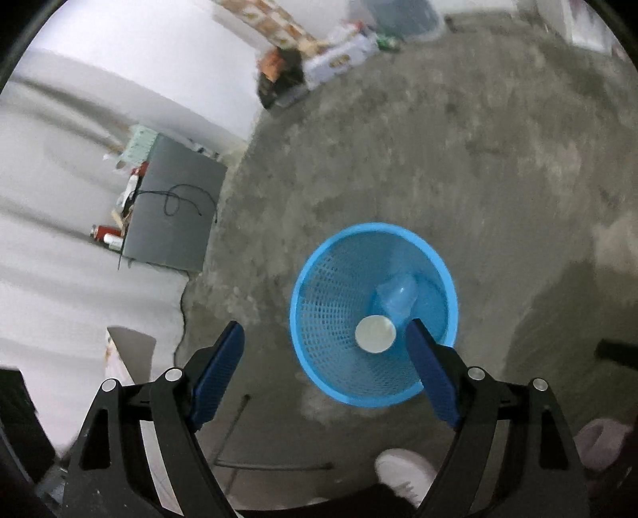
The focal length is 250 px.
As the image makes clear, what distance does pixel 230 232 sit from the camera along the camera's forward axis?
1.05 metres

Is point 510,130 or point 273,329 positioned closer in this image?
point 510,130

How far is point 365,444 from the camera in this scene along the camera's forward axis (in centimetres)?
46.8

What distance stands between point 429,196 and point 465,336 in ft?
1.06

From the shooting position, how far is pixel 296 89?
0.82 meters

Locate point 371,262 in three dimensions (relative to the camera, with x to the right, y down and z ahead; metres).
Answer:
(0.088, 0.006, 0.404)

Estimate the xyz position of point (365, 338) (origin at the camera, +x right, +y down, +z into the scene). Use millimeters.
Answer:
(85, 145, 426)

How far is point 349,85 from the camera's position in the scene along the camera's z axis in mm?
801

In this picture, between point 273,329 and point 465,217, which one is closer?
point 465,217

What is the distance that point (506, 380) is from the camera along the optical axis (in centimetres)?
32.6

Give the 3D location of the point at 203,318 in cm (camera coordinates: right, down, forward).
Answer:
(-55.3, 28.3, 105.5)

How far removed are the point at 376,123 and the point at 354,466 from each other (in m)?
0.99

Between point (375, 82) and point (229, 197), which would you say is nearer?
point (375, 82)

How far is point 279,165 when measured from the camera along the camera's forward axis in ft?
3.07

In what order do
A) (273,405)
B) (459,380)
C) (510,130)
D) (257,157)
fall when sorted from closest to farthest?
1. (459,380)
2. (510,130)
3. (273,405)
4. (257,157)

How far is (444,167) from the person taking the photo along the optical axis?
0.51 m

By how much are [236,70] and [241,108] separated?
23.1cm

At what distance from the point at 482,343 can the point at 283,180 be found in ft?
2.71

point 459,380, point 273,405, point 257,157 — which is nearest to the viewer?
point 459,380

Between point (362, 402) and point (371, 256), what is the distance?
224mm

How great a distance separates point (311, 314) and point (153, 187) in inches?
35.94

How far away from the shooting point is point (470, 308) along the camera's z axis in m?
0.41

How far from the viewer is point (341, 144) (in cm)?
74.5
